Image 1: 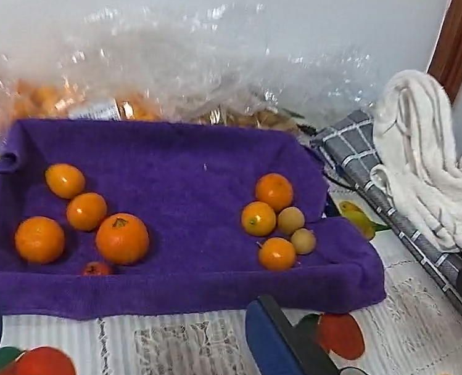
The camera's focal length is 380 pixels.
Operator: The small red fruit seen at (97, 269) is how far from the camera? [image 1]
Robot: approximately 26.4 cm
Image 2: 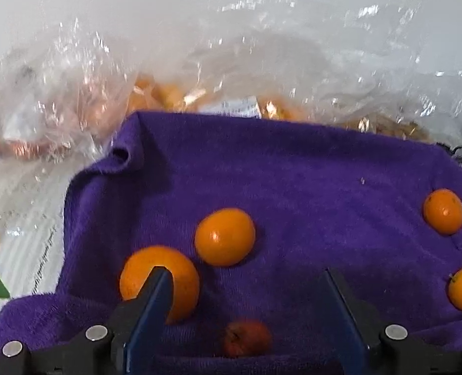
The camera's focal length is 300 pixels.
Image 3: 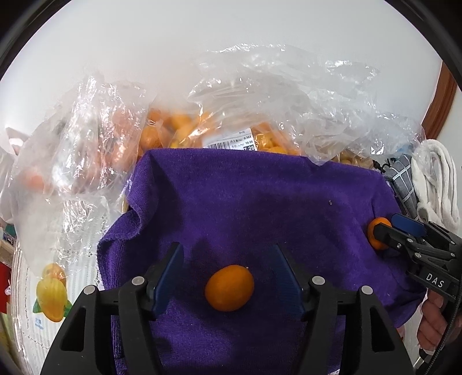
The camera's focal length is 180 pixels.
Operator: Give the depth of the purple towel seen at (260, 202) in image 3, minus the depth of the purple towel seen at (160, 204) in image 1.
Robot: -18.6 cm
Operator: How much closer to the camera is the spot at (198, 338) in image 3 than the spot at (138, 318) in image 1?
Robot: 17.1 cm
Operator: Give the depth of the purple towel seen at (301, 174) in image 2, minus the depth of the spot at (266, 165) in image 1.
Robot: -18.6 cm
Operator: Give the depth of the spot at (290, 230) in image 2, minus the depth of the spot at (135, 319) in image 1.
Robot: -6.5 cm
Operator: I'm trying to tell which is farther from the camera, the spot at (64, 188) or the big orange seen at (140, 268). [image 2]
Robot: the spot at (64, 188)
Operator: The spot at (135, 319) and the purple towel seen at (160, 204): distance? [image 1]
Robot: approximately 12.6 cm
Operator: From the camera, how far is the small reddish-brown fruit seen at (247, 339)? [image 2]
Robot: approximately 12.3 cm
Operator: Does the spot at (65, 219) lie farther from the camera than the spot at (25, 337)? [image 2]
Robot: yes
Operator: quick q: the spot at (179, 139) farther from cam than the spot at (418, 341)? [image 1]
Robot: yes
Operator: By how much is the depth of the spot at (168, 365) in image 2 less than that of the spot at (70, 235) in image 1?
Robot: 20.3 cm
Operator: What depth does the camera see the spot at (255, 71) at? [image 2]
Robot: approximately 28.3 cm
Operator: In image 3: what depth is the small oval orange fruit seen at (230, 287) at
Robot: approximately 10.2 cm
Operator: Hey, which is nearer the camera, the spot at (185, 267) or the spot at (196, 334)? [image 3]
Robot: the spot at (196, 334)
